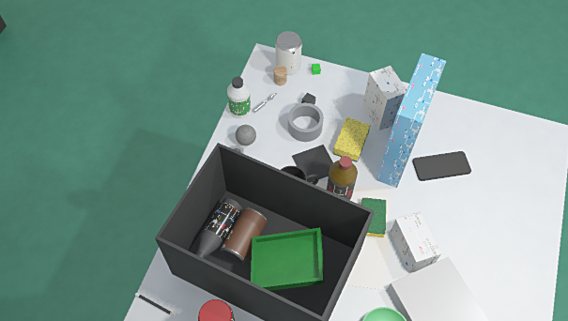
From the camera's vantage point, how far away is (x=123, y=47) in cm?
266.8

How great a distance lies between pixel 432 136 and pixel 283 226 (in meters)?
0.492

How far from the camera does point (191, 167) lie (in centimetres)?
233.7

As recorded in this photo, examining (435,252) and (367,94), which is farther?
(367,94)

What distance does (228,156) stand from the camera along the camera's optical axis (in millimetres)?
1281

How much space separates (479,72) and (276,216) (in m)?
1.609

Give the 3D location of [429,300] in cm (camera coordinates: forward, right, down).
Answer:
(126.7, 33.0, 31.8)

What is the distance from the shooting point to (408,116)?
1213mm

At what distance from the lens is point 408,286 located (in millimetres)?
1284

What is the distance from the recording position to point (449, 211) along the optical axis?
1.429m

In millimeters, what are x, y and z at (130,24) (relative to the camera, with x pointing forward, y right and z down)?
(2742, -742, -658)

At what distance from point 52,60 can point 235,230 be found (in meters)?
1.734

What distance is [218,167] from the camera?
1.317 meters

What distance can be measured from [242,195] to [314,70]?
452 millimetres

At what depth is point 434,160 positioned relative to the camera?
1496 mm

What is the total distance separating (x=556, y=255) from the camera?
1.371 m

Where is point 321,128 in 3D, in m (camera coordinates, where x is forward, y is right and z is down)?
(1.521, 0.101, -0.087)

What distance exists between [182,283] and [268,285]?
232 mm

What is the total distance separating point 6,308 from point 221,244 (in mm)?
1127
